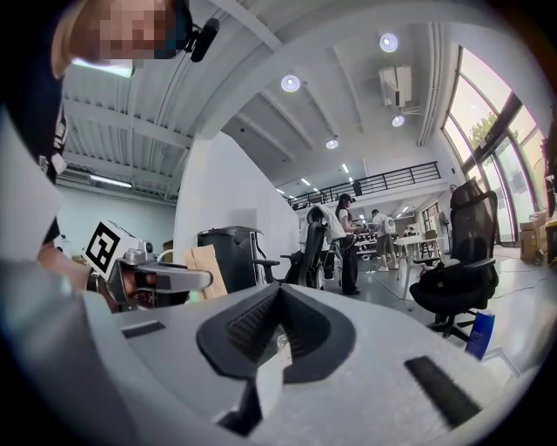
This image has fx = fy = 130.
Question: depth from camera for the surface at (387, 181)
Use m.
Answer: Roughly 4.07 meters.

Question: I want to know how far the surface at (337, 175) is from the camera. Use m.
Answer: Roughly 6.29 meters from the viewpoint.

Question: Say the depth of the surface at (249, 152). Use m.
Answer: About 6.06 meters from the camera.

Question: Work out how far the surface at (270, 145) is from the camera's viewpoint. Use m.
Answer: Roughly 5.65 meters from the viewpoint.

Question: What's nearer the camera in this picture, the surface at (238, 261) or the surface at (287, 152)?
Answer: It's the surface at (238, 261).

